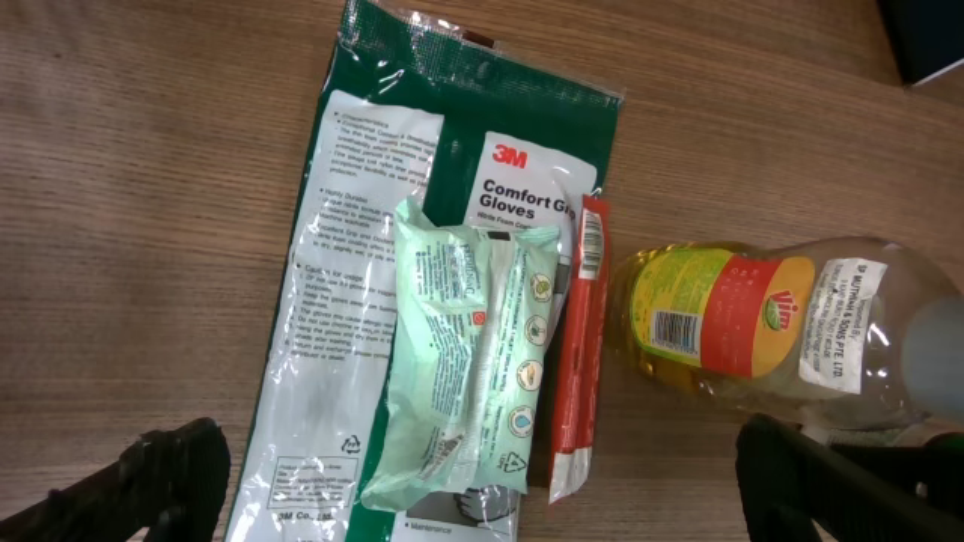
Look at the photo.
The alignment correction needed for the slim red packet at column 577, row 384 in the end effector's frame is 4 cm to the right and 8 cm down.
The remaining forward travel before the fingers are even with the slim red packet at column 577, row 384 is 11 cm.
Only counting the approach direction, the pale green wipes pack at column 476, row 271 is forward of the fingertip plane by 10 cm.
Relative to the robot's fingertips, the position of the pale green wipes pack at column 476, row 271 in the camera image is higher.
